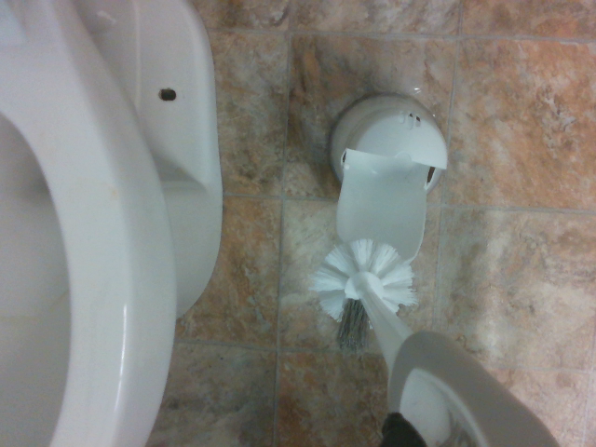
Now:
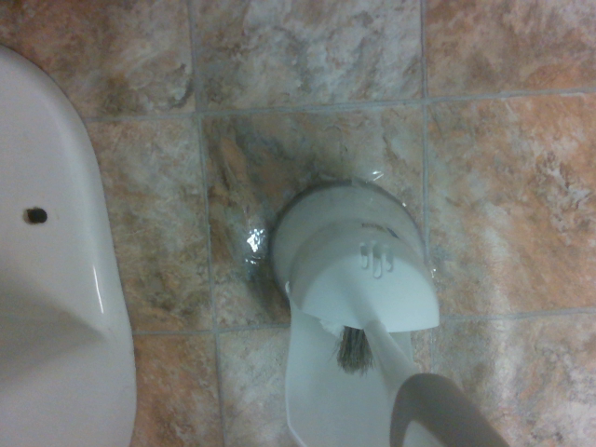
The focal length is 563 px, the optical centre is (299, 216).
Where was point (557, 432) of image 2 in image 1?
[530, 305]
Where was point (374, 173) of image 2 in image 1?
[415, 89]
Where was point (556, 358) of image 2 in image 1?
[535, 245]
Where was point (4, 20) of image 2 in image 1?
out of view
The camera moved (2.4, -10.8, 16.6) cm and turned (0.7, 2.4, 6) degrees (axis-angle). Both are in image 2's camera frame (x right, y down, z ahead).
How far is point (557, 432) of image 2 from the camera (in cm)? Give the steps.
Match in image 1: (530, 305)
Lens distortion: small
Without the rotation = (530, 305) rotated by (-0.7, -2.4, -6) degrees = (512, 287)
Parallax in y = 287 - 432 = -145 px
Pixels from centre = 287 - 216 = 71 px
Depth = (focal length × move down - pixels from centre × move ahead) / parallax = (563 × (-10.8) - 71 × 16.6) / (-145) = (-6080.4 - 1178.6) / (-145) = -7259 / (-145) = 50.1 cm
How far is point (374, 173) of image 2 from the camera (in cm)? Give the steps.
Match in image 1: (415, 89)
Lens distortion: small
Without the rotation = (415, 89) rotated by (-0.7, -2.4, -6) degrees = (377, 87)
Parallax in y = 87 - 173 = -86 px
Pixels from centre = 87 - 216 = -129 px
Depth = (focal length × move down - pixels from centre × move ahead) / parallax = (563 × (-10.8) - (-129) × 16.6) / (-86) = (-6080.4 - (-2141.4)) / (-86) = -3939 / (-86) = 45.8 cm
